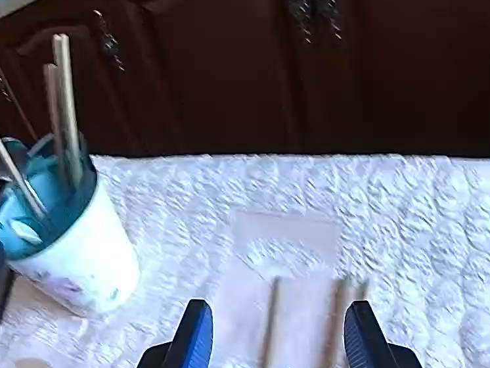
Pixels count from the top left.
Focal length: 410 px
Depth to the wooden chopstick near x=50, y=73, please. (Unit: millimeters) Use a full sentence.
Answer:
The range from the camera to the wooden chopstick near x=50, y=73 is 285mm.
